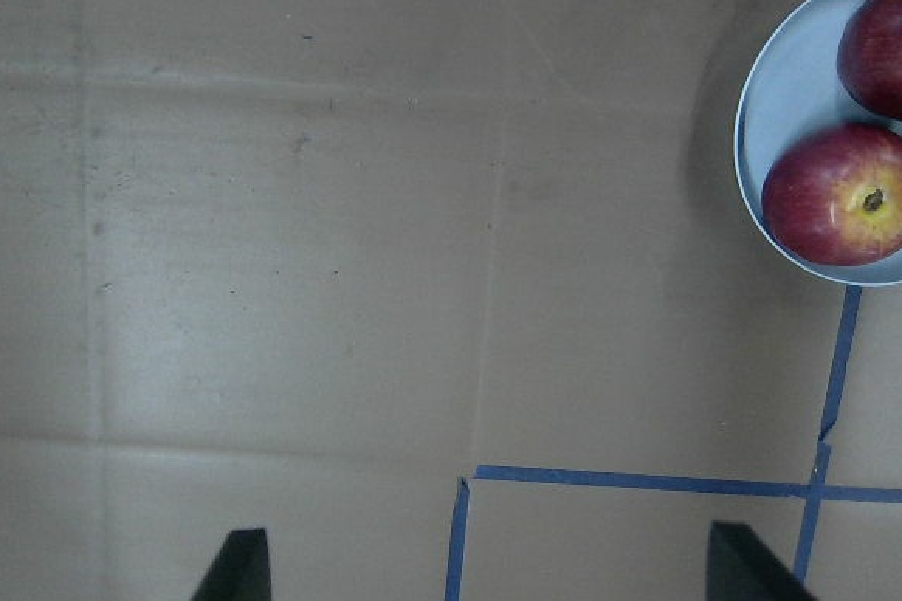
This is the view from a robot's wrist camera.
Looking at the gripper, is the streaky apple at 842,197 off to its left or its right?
In this image, the streaky apple at 842,197 sits on the gripper's right.

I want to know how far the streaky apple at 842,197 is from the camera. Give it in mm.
Seen from the camera, the streaky apple at 842,197 lies at a depth of 376 millimeters.

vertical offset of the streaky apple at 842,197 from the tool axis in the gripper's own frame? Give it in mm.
The gripper's vertical error to the streaky apple at 842,197, expressed in its own frame, is 81 millimeters up.

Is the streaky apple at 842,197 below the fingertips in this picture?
No.

